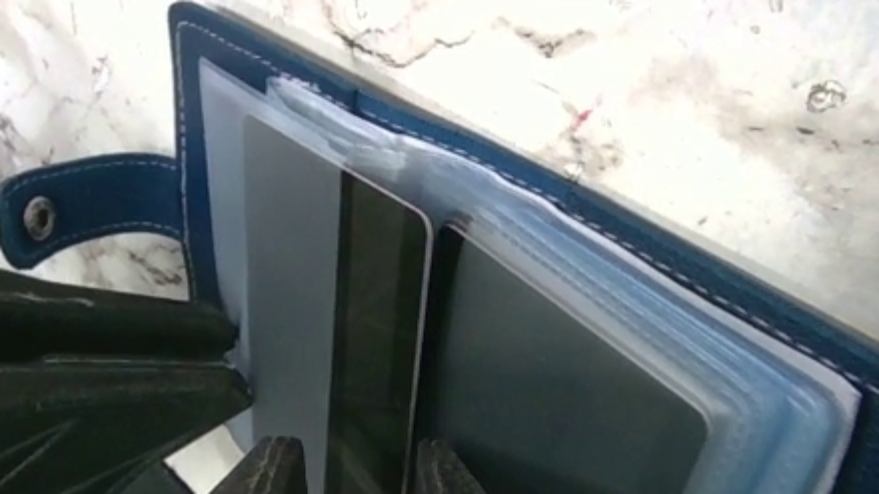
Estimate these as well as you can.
**What is the Euclidean distance from the gripper fingertips to the card holder seen at column 82, row 201?**
9.5 cm

